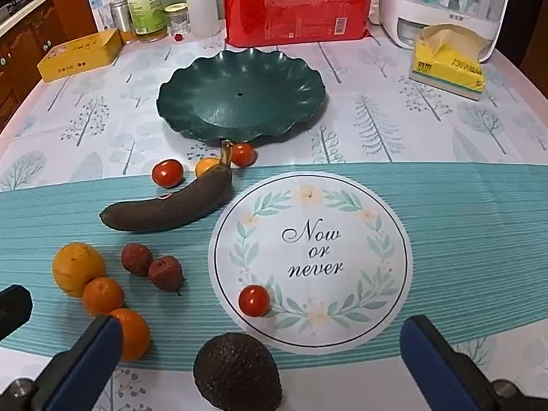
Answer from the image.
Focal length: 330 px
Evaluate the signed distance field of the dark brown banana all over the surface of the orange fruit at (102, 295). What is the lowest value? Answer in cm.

5.8 cm

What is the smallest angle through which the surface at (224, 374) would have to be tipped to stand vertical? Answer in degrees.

80°

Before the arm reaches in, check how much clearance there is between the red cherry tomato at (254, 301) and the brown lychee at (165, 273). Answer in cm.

5.7 cm

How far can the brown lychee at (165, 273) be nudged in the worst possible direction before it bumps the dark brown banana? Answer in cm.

4.0 cm

